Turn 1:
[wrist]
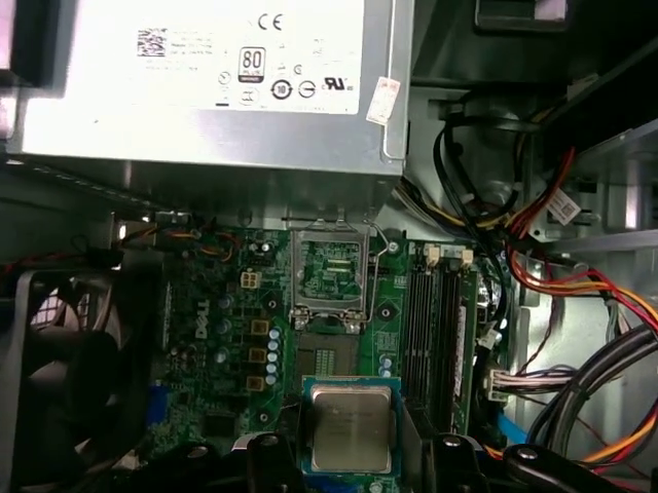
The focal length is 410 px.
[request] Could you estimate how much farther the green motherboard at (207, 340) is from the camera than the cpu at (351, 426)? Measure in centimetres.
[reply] about 12.0 cm
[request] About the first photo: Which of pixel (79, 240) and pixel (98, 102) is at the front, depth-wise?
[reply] pixel (98, 102)
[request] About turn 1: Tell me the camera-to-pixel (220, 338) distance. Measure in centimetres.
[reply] about 27.1 cm
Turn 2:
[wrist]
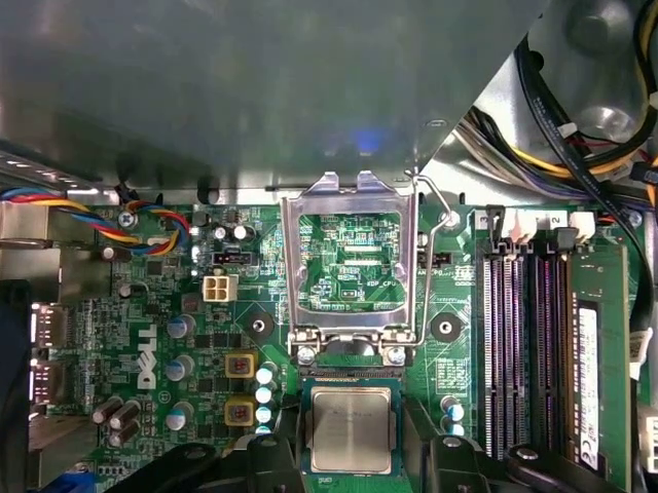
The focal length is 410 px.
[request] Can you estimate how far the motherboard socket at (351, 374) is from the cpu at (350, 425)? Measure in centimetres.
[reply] about 1.9 cm
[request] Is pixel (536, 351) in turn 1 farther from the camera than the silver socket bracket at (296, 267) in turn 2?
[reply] yes
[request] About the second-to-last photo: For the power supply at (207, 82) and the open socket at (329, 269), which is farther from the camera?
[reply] the open socket
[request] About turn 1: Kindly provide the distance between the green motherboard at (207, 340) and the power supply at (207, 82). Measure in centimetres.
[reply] about 18.5 cm
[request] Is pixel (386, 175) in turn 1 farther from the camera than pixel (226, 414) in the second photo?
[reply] no
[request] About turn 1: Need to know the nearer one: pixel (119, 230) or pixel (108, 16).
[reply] pixel (108, 16)
